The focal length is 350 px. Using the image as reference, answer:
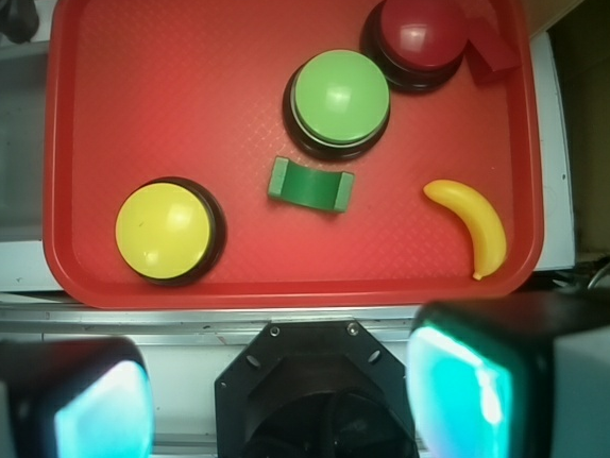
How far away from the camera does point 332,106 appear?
25.9 centimetres

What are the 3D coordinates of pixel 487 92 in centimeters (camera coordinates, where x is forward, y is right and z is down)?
(30.8, 16.1, -11.9)

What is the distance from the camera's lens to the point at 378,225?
29.3 centimetres

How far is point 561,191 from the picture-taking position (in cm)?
30.8

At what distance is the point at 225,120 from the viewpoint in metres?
0.286

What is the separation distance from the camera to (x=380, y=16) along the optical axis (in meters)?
0.270

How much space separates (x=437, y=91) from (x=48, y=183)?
0.332m

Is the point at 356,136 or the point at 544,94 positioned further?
the point at 544,94

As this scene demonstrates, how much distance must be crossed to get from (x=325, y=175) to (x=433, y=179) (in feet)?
0.310

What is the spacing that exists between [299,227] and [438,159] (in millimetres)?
131

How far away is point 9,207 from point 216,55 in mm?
219

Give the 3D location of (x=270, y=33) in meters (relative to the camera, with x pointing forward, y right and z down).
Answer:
(0.294, -0.029, -0.167)

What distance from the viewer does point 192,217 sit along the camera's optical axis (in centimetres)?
24.6

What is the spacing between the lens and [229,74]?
28.9 cm

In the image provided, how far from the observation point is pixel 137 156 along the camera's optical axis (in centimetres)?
27.9

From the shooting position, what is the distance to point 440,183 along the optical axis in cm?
28.9

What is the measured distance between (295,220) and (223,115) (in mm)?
106

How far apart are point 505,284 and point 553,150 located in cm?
13.0

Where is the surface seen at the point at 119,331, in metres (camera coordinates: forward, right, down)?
(0.267, -0.148, 0.082)
